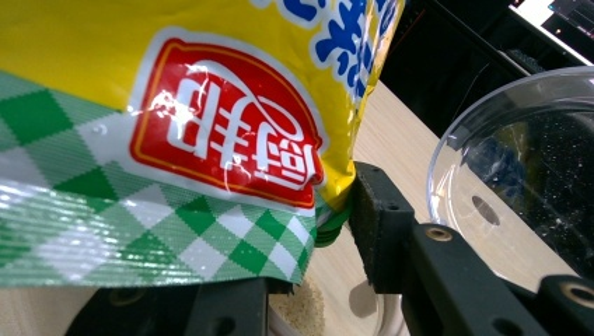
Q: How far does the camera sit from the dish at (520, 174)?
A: roughly 5.0 inches
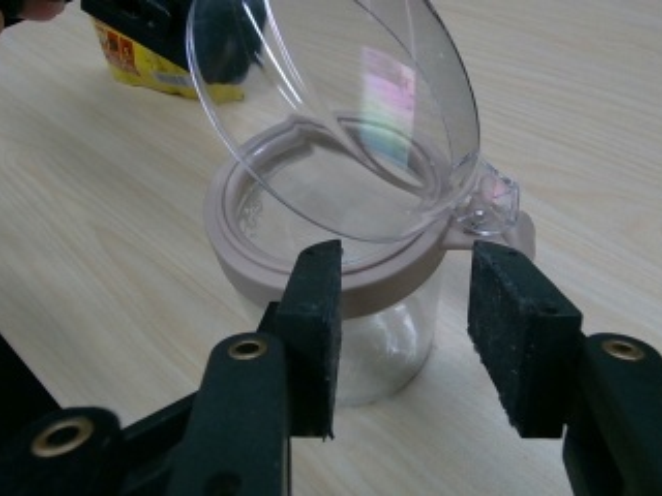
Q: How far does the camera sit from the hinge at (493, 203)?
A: roughly 4.7 inches
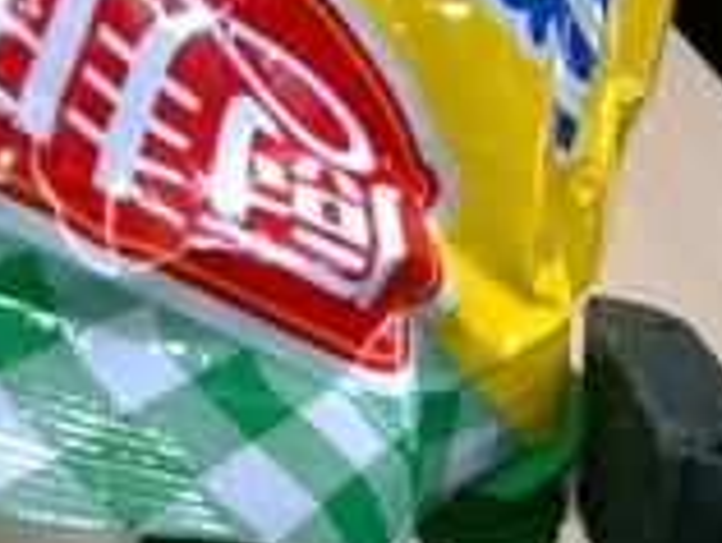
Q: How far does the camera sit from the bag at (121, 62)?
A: roughly 2.5 inches
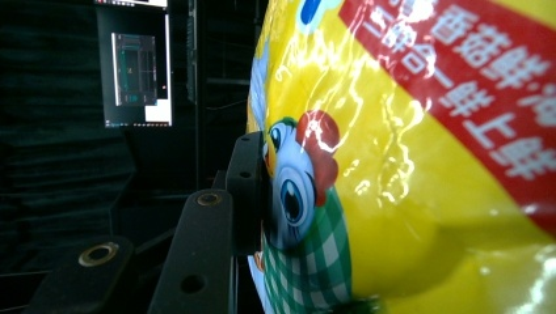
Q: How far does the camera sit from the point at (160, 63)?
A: roughly 64.2 inches
